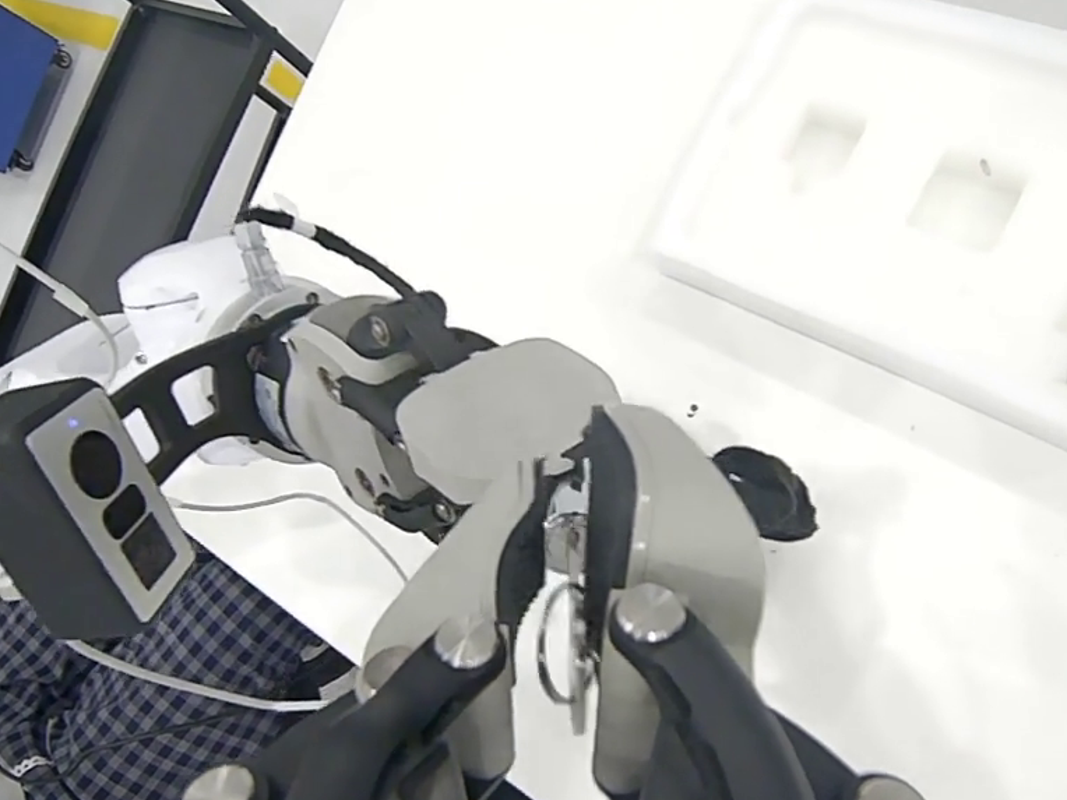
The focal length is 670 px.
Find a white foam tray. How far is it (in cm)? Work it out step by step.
Location: (1025, 219)
Opposite edges: (902, 375), (1053, 31)
Span in pixels = √((1053 − 902)² + (375 − 31)²) = 376 px
Real span ≈ 22.0 cm
Distance = focal length × real span ÷ span in pixels = 670 × 22.0 ÷ 376 = 39.2 cm
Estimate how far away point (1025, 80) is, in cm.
37.2
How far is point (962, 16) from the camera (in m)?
0.387
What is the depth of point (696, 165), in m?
0.435
